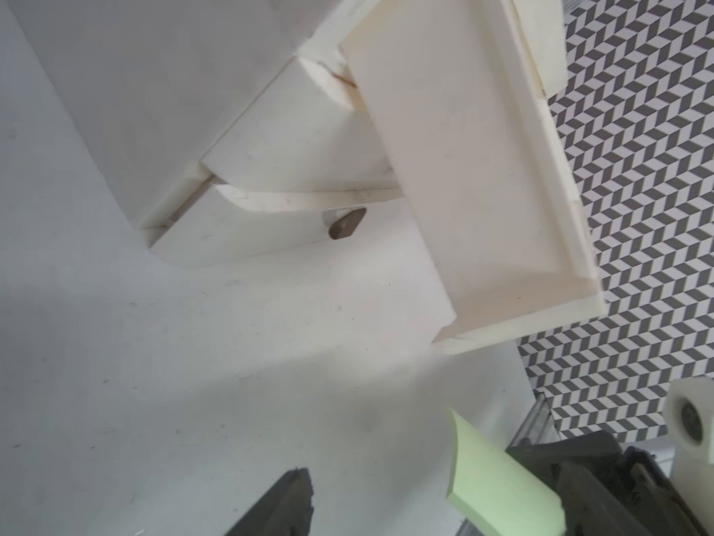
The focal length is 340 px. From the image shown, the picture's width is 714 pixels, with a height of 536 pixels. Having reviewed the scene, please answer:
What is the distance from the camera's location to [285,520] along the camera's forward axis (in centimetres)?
7.8

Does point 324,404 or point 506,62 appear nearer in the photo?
point 506,62

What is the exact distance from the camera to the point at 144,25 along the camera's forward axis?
0.627 feet

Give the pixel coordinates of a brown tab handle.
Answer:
(347, 222)

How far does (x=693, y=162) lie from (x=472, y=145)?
0.707 metres

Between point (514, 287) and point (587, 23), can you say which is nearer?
point (514, 287)

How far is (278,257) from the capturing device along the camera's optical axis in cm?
31.3

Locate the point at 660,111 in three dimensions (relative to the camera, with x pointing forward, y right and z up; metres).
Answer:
(0.566, 0.582, 0.286)

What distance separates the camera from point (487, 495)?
0.145 meters

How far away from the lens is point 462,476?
5.76 inches

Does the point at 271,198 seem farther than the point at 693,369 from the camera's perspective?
No

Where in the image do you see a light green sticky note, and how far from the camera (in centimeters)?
(500, 482), 15.1 centimeters

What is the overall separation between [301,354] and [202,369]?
79mm

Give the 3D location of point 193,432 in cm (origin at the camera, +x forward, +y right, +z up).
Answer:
(21.8, -9.4, -9.2)

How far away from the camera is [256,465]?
0.234 metres

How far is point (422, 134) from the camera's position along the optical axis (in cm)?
15.4

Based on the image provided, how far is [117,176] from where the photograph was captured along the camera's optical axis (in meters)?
0.231

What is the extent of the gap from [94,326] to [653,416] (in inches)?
33.62

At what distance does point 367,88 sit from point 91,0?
0.500ft
